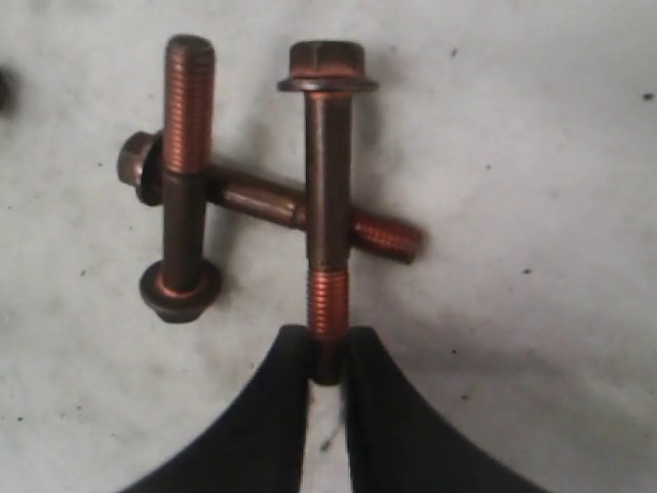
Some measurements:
Prompt: Tell me if the gripped bolt at x=329, y=196 is nearer to the camera than 13 centimeters.
Response: Yep.

Prompt: Less than 6 centimeters from the camera: is that where the point at x=562, y=120 is?
Response: Nope.

Prompt: I want to know how far the point at x=269, y=44 is from the camera.
Response: 11.7 centimeters.

